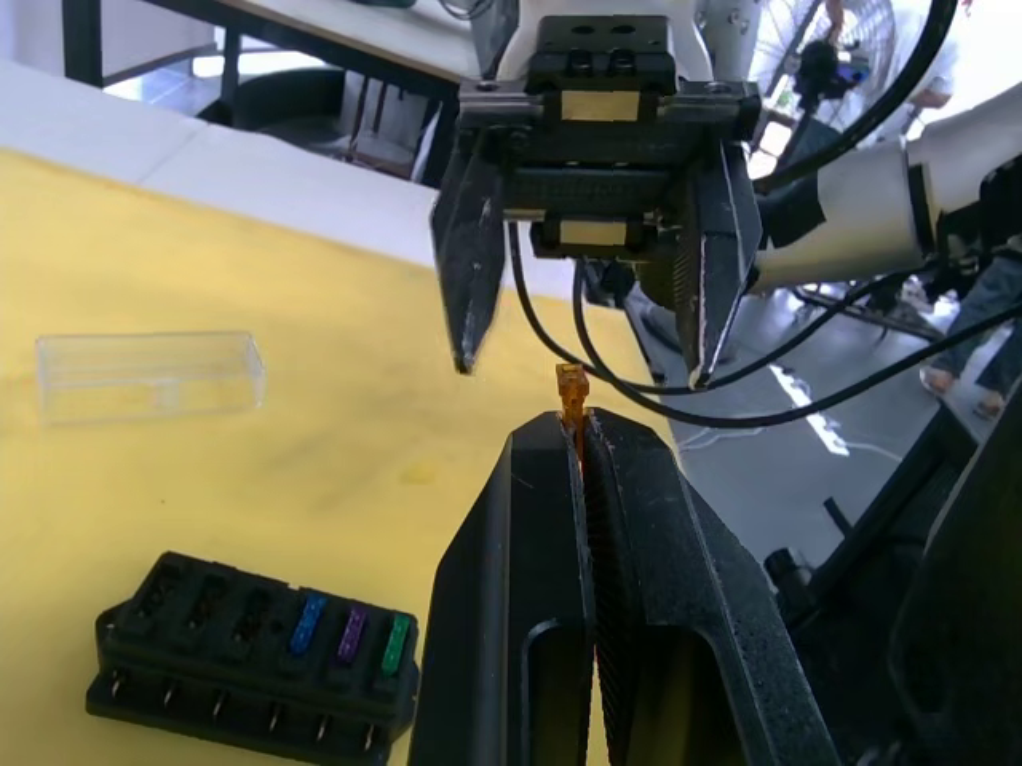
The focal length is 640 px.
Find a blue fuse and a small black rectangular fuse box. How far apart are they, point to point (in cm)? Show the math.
Blue fuse: pixel (313, 605), depth ≈ 21.6 cm
Small black rectangular fuse box: pixel (229, 655), depth ≈ 19.5 cm
Offset across the image ≈ 2.1 cm
Depth offset = 21.6 − 19.5 = 2.1 cm
Distance = √(offset across the image² + depth offset²) = √(2.1² + 2.1²) = 3.0 cm
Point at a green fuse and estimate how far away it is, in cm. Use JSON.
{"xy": [395, 645], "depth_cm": 21.3}
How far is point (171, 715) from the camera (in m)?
0.20
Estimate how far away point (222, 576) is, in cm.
21.6
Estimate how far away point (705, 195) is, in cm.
15.2
